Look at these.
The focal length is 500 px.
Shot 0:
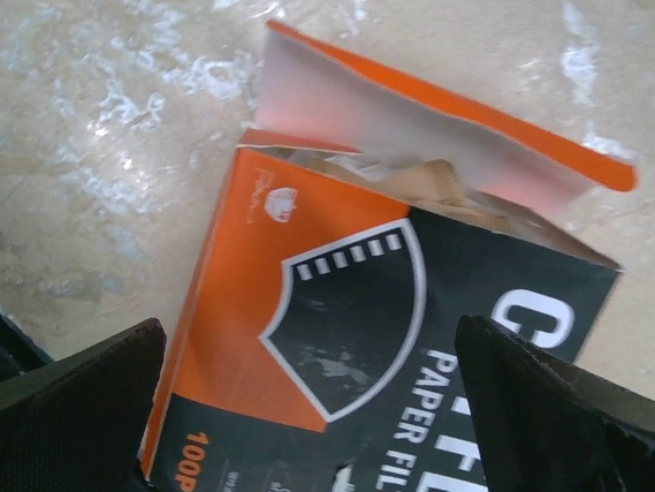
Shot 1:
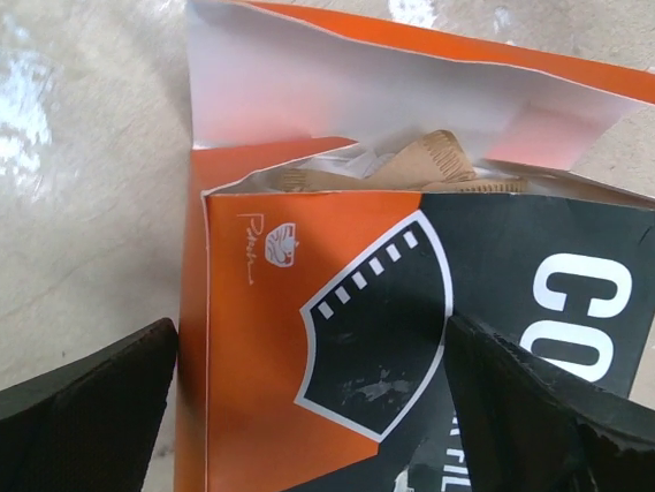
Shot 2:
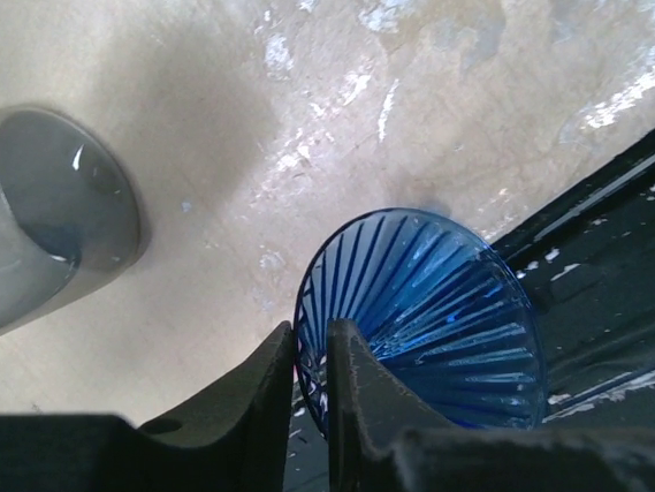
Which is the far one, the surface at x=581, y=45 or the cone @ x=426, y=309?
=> the cone @ x=426, y=309
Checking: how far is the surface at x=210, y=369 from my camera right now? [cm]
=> 26.8 centimetres
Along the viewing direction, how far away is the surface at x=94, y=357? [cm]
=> 29.7 centimetres
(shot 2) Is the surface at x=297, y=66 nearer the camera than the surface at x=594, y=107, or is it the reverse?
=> the surface at x=594, y=107
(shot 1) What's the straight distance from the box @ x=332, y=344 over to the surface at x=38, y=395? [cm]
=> 7.1 centimetres
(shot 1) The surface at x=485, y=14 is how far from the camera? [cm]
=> 15.7 centimetres
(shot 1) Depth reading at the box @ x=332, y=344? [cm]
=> 13.6 centimetres
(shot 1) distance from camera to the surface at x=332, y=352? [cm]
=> 13.6 centimetres
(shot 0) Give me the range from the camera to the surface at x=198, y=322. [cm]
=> 16.3 centimetres
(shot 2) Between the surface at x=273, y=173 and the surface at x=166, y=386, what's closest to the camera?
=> the surface at x=273, y=173
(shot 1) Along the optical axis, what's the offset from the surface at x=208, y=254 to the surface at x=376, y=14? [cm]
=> 3.2 centimetres
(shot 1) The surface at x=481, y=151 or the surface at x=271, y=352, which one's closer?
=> the surface at x=271, y=352
